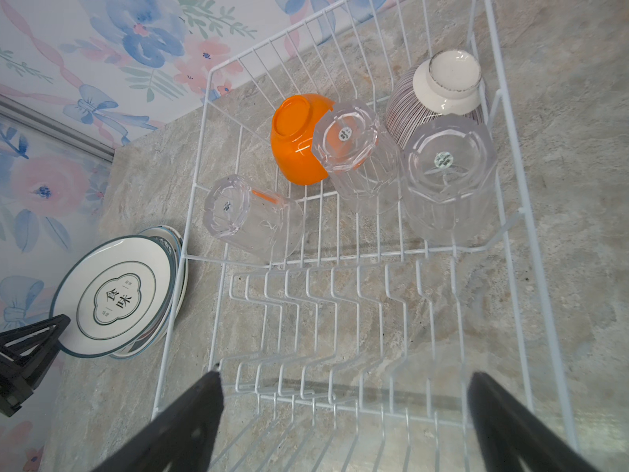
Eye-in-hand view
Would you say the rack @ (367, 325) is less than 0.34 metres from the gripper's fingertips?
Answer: yes
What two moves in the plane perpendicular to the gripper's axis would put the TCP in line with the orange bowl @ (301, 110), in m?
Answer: 0.049 metres left; 0.071 metres up
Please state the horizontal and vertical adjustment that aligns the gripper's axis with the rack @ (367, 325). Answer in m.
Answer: 0.027 metres right; 0.134 metres down
